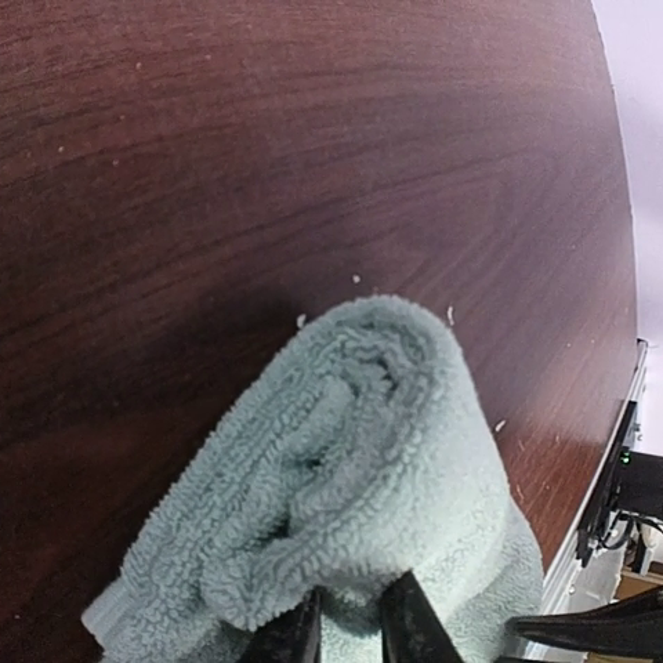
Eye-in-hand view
tool tip to the towel at (350, 475), distance please
[cm]

approx. 3.5cm

